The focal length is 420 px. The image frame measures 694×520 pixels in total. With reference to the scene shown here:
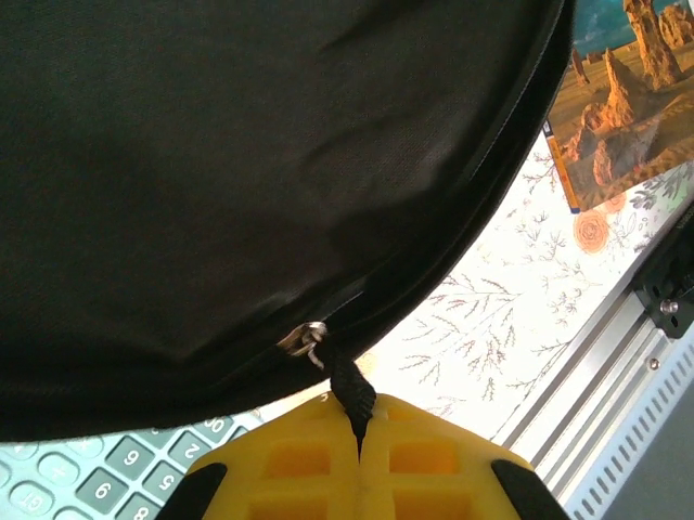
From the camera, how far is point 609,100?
0.338 m

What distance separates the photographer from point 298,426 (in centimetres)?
7.6

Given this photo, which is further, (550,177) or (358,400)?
(550,177)

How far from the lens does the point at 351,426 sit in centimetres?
7.6

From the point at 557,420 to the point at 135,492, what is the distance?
29.1cm

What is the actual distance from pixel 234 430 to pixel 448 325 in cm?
15.2

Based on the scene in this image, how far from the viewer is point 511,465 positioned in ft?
0.204

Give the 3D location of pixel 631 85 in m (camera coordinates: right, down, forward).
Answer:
(0.230, -0.144, 0.343)

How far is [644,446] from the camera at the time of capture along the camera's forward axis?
0.358m

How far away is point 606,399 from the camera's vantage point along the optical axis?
0.343 metres

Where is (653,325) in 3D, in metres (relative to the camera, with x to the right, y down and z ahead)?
(0.265, 0.057, 0.367)

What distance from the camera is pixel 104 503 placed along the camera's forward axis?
0.196 meters

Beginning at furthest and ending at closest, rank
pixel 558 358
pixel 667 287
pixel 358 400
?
pixel 667 287, pixel 558 358, pixel 358 400

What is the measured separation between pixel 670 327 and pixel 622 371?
0.060 m

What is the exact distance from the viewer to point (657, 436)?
364mm

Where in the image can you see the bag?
(217, 163)

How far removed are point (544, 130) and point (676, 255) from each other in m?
0.170
